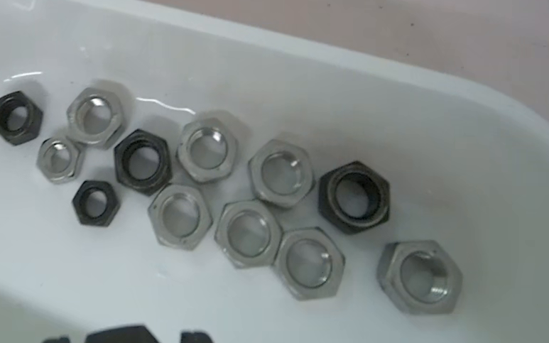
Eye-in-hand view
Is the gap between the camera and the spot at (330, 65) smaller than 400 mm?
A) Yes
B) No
A)
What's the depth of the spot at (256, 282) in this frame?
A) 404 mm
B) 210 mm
B)
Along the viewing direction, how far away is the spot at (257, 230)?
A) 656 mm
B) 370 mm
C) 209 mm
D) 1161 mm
C)
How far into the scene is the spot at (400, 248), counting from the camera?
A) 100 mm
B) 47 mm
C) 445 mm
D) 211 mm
D)
